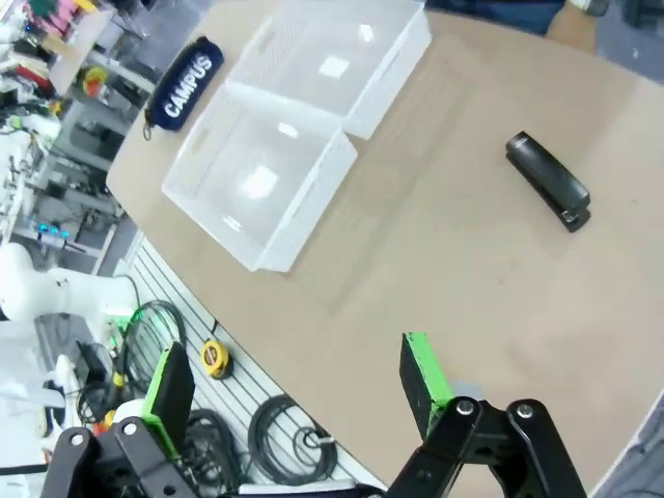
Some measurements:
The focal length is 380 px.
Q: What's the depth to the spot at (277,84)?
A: 24.3 in.
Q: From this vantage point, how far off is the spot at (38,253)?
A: 102.9 in.
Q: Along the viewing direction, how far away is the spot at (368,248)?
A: 18.3 in.
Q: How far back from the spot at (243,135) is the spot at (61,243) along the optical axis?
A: 72.0 in.
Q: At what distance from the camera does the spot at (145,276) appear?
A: 36.6 in.
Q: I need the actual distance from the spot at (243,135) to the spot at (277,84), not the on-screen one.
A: 4.3 in.
